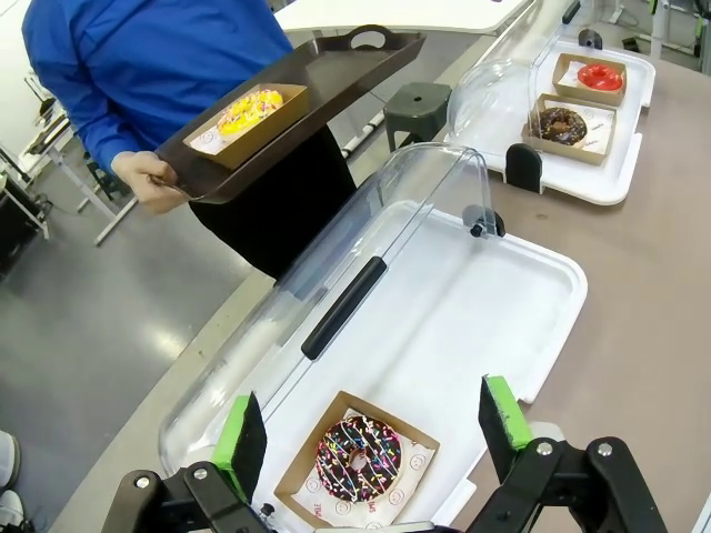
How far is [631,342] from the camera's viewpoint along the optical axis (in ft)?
1.251

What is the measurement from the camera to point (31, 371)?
2.137 meters

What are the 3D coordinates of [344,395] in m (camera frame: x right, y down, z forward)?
(-0.011, 0.137, 0.430)

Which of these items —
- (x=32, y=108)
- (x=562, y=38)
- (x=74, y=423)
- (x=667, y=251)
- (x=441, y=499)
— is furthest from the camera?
(x=32, y=108)

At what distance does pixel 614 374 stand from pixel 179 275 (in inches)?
85.71

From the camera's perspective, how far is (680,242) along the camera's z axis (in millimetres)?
415

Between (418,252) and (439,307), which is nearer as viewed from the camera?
(439,307)

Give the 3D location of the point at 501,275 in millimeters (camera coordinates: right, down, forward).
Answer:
(183, 5, 479)

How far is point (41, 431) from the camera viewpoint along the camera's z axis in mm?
1801

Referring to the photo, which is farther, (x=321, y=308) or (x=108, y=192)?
(x=108, y=192)

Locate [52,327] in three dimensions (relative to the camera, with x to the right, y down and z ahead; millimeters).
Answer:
(-2184, 396, 2311)

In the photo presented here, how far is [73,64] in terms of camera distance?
1.510 feet

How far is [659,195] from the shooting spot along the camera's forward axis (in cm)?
46.2

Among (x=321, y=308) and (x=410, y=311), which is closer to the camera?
(x=321, y=308)

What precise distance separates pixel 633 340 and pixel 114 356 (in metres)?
2.321

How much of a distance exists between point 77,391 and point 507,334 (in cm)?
240.6

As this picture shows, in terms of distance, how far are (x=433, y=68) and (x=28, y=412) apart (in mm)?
3627

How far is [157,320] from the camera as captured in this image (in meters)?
1.997

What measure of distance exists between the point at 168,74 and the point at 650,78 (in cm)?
86.9

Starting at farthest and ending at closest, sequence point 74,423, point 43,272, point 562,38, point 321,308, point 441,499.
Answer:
point 43,272 > point 74,423 > point 562,38 > point 441,499 > point 321,308

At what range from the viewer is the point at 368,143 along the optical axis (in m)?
2.181

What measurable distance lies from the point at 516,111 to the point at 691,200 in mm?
334

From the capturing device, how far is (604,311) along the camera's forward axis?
41.3 cm
